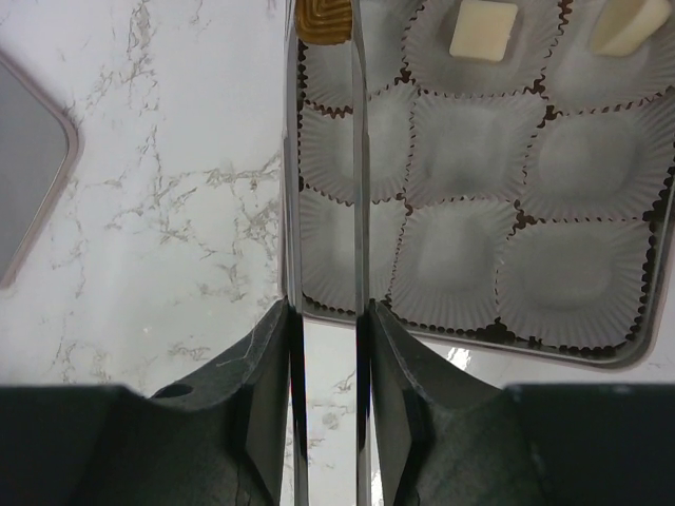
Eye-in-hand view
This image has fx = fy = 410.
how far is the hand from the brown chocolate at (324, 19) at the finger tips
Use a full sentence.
The straight-line distance between the gripper tips and the brown chocolate at (324, 19) is 0.097 m.
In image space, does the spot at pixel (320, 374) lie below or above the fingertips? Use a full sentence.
In the picture, the spot at pixel (320, 374) is below the fingertips.
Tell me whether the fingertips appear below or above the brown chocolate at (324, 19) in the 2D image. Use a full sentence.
The fingertips appear below the brown chocolate at (324, 19) in the 2D image.
